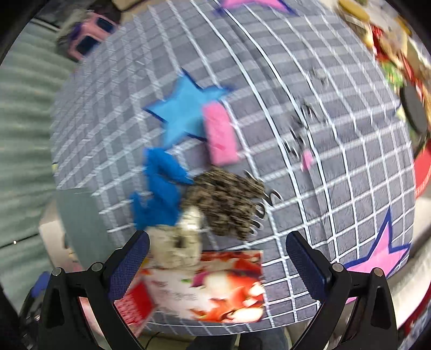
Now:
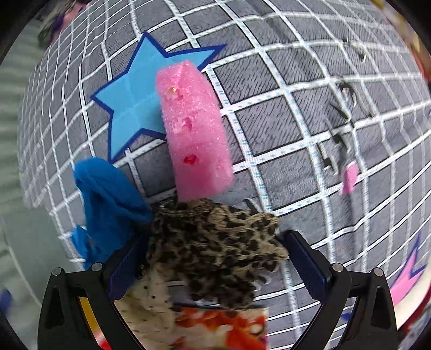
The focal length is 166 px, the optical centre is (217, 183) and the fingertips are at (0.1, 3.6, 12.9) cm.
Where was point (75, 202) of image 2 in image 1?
[127, 180]
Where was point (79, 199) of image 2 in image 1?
[132, 177]
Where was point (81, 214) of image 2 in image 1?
[132, 189]
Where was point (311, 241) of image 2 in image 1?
[286, 199]
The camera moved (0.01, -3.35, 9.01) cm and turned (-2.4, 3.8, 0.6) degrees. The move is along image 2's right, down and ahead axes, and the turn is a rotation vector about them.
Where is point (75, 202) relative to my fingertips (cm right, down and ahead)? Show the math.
Same point in image 1: (127, 180)
Lens distortion: too large to triangulate
Depth ≈ 13.9 cm
Right of the camera ≈ -16.5 cm
Down from the camera ≈ 2.2 cm
From the fingertips = (right, down, depth) - fingertips = (-16.5, 2.2, 13.9) - (0.1, 3.6, 12.9) = (-16.6, -1.4, 1.0) cm
Between the fingers? no
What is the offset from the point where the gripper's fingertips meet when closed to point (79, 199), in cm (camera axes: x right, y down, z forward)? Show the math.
Same point in image 1: (132, 177)
Lens distortion: too large to triangulate
Depth ≈ 13.6 cm
Right of the camera ≈ -15.3 cm
Down from the camera ≈ 1.7 cm
From the fingertips = (right, down, depth) - fingertips = (-15.3, 1.7, 13.6) - (0.1, 3.6, 12.9) = (-15.4, -1.9, 0.7) cm
Between the fingers? no
